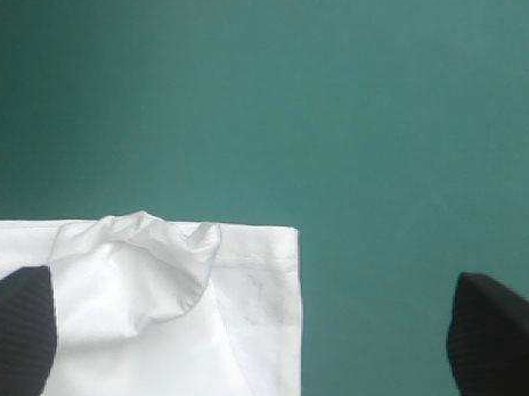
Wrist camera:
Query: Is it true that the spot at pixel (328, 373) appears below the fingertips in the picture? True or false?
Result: True.
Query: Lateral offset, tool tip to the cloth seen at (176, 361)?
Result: Estimate: 3.6 cm to the left.
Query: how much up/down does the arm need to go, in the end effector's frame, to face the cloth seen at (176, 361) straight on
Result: Approximately 11.3 cm down.
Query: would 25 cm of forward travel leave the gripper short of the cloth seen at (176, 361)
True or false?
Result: false
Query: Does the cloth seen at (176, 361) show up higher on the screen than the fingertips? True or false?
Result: False.
